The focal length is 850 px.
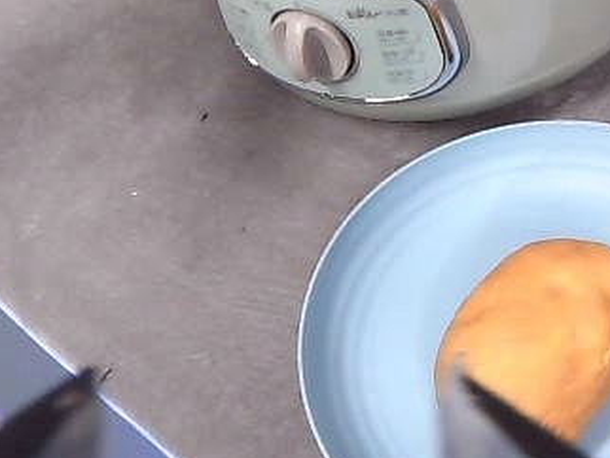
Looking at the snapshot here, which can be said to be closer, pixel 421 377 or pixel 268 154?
pixel 421 377

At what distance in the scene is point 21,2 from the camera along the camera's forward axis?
593 mm

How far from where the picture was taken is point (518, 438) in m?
0.108

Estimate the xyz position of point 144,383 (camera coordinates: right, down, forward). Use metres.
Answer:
(-0.078, 0.075, 0.413)

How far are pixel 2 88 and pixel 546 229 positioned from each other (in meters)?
0.360

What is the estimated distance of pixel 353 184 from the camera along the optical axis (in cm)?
43.4

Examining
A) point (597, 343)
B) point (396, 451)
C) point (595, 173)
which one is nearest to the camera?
point (597, 343)

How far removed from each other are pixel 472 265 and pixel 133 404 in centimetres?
17.4

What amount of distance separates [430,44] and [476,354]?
0.128m

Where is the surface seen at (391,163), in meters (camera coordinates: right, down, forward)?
(0.044, -0.033, 0.434)

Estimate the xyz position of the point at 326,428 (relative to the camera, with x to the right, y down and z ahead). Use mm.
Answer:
(9, 83, 357)

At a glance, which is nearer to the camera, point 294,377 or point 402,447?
point 402,447

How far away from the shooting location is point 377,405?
367mm

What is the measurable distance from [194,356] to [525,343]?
0.171 m

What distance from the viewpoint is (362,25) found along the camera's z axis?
350mm

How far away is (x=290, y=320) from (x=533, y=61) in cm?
16.1

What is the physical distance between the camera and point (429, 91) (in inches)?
14.90

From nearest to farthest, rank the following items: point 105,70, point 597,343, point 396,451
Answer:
point 597,343
point 396,451
point 105,70

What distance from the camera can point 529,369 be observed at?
0.303 metres

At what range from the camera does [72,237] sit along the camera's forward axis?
0.473m

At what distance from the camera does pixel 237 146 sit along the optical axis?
18.47 inches

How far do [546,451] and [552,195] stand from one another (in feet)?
0.984
